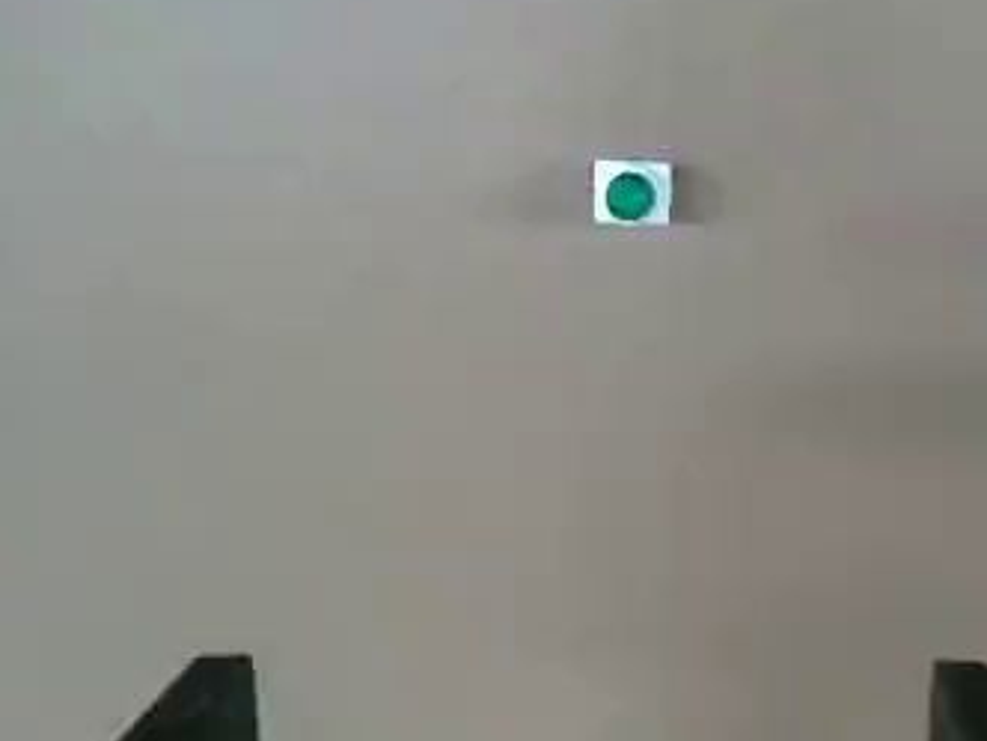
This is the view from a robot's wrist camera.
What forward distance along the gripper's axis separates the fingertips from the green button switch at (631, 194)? Around 16.1 in forward.
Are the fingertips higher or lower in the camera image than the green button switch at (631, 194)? The fingertips are lower in the camera image.
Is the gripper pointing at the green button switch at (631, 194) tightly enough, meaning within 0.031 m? No.
